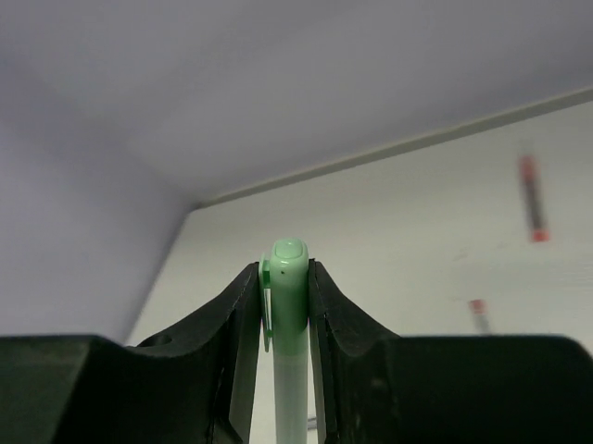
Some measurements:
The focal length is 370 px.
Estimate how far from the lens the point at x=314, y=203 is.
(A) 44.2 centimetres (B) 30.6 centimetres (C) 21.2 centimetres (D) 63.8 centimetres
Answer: D
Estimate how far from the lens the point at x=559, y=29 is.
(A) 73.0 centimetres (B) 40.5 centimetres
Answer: B
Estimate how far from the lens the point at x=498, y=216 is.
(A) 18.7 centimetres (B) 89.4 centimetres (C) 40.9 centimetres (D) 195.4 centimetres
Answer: C
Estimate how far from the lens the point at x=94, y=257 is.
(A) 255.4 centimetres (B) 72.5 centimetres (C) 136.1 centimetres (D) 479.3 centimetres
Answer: B
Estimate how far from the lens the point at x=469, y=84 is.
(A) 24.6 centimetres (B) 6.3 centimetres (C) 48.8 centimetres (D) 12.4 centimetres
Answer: C
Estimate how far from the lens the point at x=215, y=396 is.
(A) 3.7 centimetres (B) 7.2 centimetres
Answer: B
